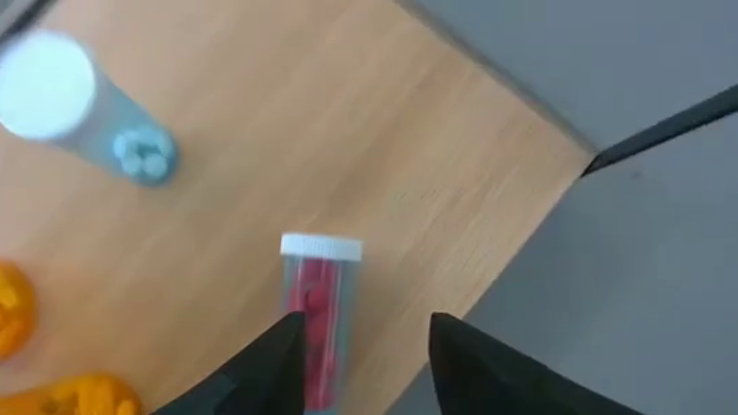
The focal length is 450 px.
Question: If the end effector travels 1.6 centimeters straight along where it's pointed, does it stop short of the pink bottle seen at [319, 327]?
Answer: Yes

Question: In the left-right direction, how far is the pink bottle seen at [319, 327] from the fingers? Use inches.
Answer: 0.5 inches to the left, more or less.

